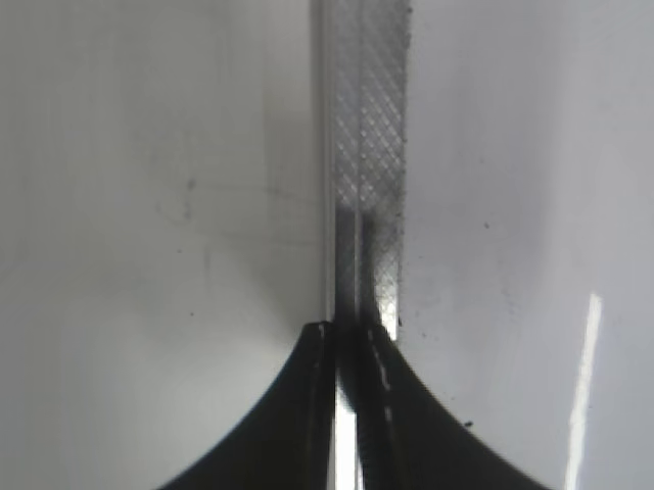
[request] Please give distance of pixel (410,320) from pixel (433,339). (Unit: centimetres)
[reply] approx. 0.9 centimetres
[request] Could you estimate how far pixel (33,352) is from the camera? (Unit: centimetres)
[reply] approx. 11.8 centimetres
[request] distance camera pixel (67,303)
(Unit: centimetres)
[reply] approx. 11.6 centimetres
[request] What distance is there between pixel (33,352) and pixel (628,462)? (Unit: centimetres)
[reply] approx. 16.3 centimetres
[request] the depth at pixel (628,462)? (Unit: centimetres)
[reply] approx. 14.6 centimetres
